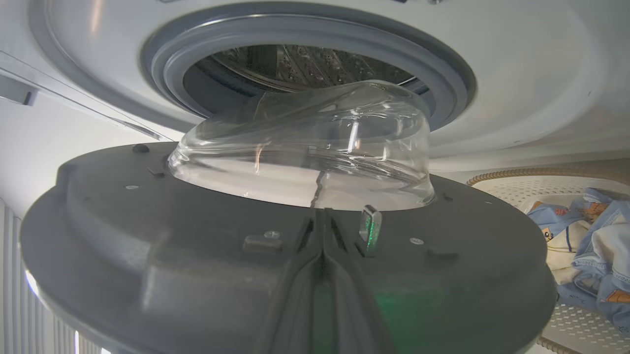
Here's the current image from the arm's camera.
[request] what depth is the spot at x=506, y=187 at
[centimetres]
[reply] 41.9 cm
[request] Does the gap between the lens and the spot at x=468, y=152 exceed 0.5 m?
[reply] no
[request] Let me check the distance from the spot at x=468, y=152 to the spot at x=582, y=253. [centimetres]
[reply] 21.2 cm
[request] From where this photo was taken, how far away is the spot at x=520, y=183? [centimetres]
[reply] 40.7 cm
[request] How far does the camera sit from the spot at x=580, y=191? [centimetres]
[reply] 34.0 cm
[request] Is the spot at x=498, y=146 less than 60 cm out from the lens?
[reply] yes
